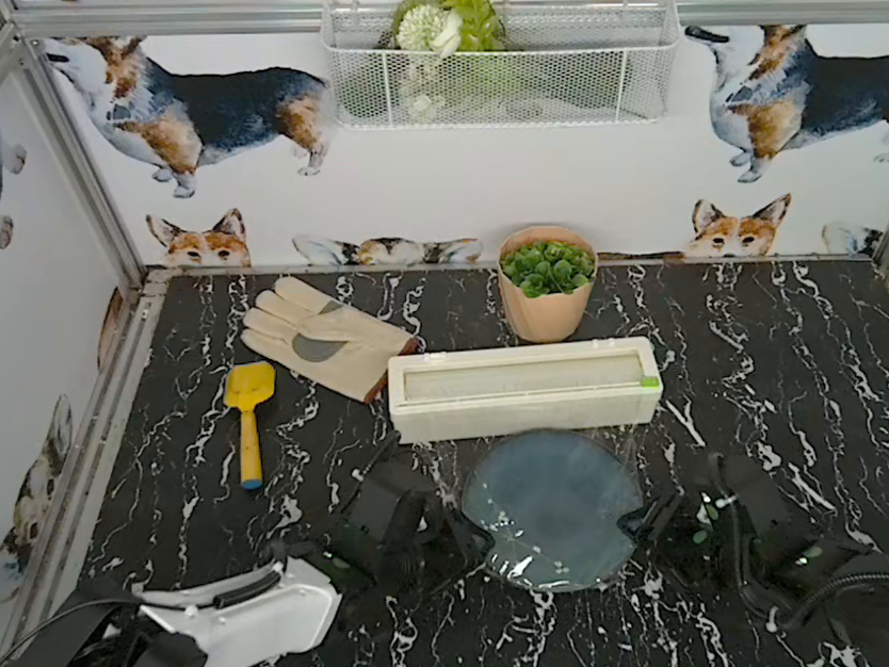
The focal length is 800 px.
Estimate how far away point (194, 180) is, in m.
1.153
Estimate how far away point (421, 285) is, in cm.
122.4
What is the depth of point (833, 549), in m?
0.668
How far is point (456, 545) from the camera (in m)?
0.800
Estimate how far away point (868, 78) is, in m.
1.048
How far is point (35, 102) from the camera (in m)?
1.002
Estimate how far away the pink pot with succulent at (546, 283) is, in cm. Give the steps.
Real size ≈ 12.4 cm
Endpoints: (499, 283), (594, 283)
Apparent size = 594 − 499 = 95 px
Depth = focal length × real size ÷ apparent size = 800 × 12.4 ÷ 95 = 104.4 cm
